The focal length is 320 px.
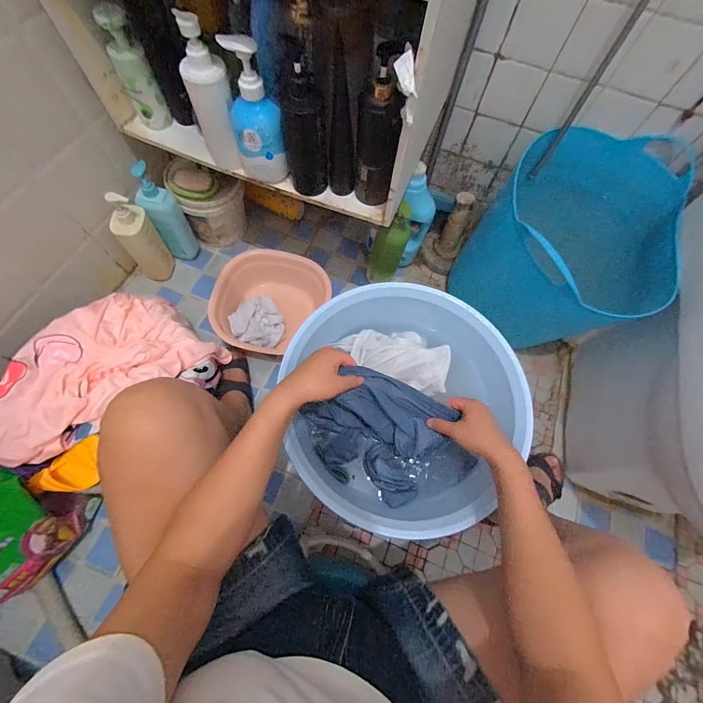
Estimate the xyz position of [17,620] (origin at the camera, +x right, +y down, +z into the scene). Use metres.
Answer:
(-0.617, 0.496, 0.586)

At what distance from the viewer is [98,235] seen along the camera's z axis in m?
0.75

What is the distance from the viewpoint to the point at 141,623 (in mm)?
232

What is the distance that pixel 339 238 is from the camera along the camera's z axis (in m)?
1.00

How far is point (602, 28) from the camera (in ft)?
1.89

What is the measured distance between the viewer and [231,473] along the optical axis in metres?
0.33

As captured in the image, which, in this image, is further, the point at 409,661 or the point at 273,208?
the point at 273,208

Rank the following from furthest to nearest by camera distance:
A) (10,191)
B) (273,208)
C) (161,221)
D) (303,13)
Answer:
(273,208) > (161,221) > (10,191) > (303,13)

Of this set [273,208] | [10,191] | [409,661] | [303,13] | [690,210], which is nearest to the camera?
[409,661]

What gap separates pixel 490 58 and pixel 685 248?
1.804 feet

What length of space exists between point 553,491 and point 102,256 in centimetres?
121.3

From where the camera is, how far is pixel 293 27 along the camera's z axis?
445 mm

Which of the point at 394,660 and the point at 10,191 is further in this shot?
the point at 10,191

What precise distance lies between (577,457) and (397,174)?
0.76m

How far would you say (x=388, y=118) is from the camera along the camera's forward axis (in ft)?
1.50

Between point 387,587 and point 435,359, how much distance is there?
0.36 meters

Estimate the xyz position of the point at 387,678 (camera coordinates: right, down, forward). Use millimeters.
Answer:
(41, 377, 366)

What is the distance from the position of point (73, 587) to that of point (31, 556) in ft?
0.49

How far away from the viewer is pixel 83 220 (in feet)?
2.33

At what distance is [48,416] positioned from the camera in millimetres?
540

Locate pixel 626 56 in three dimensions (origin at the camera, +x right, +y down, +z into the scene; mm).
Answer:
(516, -554, 596)

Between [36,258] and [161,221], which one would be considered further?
[161,221]

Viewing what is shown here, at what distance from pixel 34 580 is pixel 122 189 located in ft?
2.76
